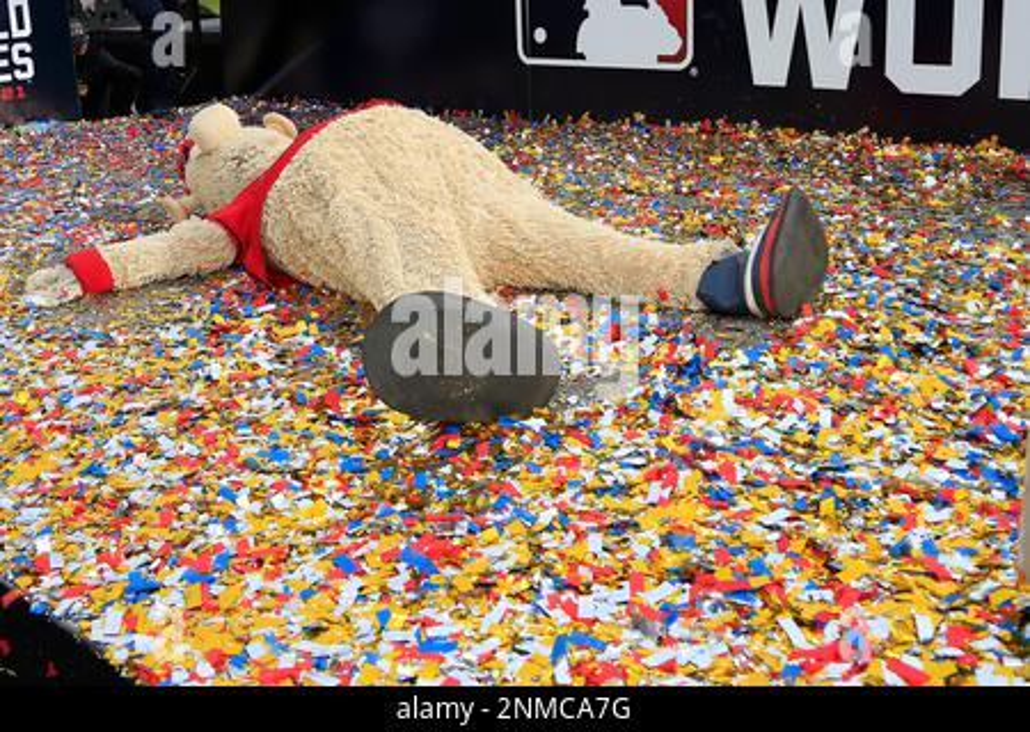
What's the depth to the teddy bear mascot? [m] Around 3.68 m.
